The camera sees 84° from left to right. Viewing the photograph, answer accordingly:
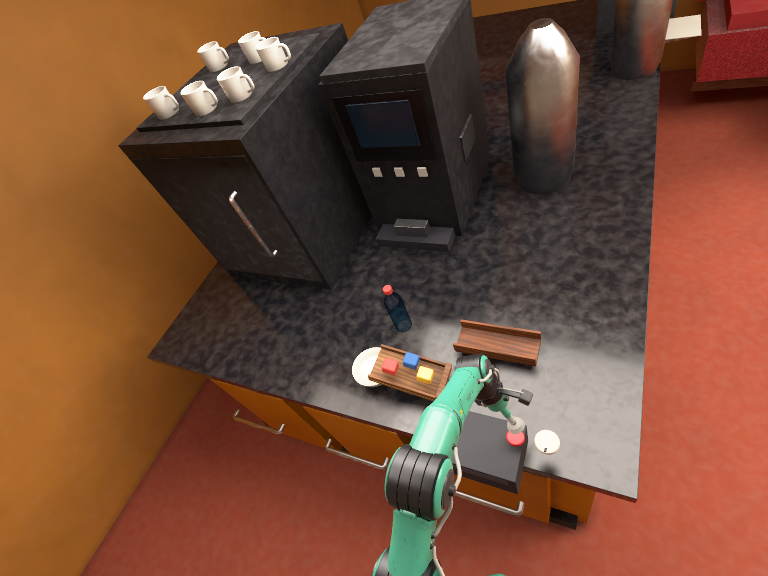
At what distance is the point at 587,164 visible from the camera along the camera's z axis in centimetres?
196.0

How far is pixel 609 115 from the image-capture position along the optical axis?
2.13m

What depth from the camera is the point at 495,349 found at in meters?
1.50

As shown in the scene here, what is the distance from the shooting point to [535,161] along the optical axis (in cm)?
178.8

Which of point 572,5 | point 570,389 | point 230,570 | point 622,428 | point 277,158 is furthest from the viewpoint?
point 572,5

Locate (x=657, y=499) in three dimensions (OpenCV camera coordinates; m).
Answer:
(1.200, 0.928, 1.886)

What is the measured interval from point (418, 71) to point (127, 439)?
2.62 metres

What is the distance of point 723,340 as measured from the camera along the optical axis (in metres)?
2.22

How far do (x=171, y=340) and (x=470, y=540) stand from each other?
1683 mm

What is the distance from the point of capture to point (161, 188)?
176.4 cm

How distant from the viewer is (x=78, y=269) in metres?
2.25

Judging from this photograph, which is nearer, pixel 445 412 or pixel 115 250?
pixel 445 412

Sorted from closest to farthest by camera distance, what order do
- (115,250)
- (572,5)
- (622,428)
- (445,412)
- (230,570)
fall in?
(445,412)
(622,428)
(230,570)
(115,250)
(572,5)

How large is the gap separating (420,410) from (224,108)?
1.25 m

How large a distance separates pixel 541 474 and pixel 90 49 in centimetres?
277.5

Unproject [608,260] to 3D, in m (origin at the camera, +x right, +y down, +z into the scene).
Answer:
(0.841, -0.103, 1.609)

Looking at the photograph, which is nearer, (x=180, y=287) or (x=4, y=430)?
(x=4, y=430)

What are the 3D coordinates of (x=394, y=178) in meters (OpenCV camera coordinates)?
(0.043, -0.453, 1.780)

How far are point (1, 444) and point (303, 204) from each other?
1869 millimetres

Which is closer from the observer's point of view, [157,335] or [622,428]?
[622,428]

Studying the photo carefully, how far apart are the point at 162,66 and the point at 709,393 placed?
343.1cm

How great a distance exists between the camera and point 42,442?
2.19 m

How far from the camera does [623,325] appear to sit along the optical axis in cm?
143.5
